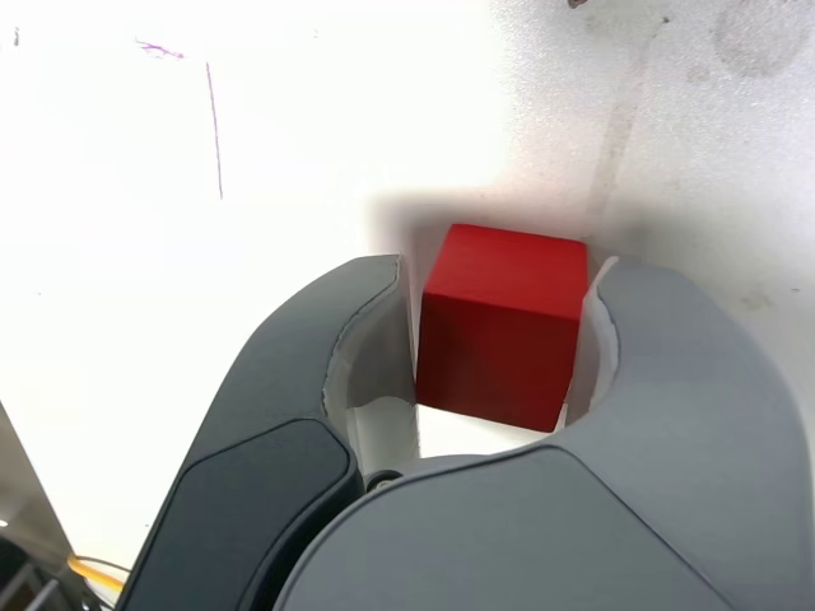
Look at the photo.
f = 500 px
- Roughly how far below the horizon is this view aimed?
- 52 deg
